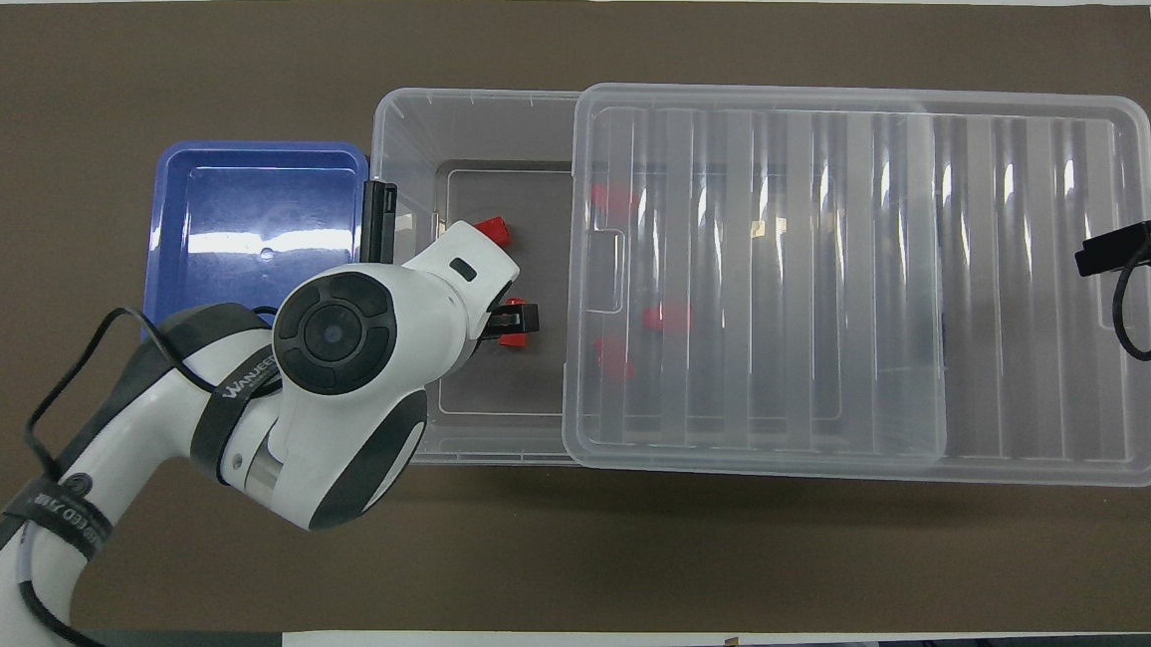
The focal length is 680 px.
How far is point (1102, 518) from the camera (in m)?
0.819
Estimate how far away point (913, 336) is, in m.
0.675
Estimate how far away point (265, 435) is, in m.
0.414
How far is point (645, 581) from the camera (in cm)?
81.5
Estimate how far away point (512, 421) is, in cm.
83.9
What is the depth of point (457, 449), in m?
0.839
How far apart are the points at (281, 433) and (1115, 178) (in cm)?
79.0
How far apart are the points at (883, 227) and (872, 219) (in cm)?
2.5
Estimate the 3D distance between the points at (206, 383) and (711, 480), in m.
0.595
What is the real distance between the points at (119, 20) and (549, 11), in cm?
56.8
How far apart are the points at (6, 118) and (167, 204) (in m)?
0.264
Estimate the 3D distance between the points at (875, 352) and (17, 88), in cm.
109.6
